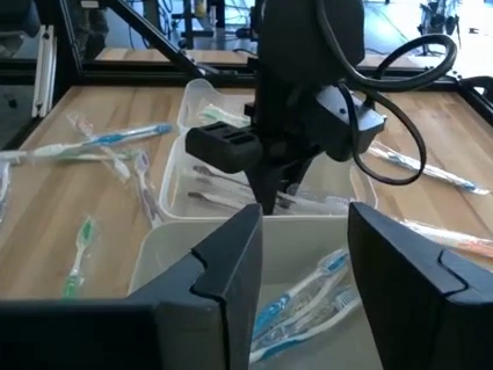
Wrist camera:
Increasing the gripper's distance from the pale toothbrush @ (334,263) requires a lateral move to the left.
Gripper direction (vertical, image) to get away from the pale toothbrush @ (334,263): up.
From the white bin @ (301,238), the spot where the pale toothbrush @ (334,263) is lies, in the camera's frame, 1.1 inches to the right, 0.7 inches down and 0.4 inches back.
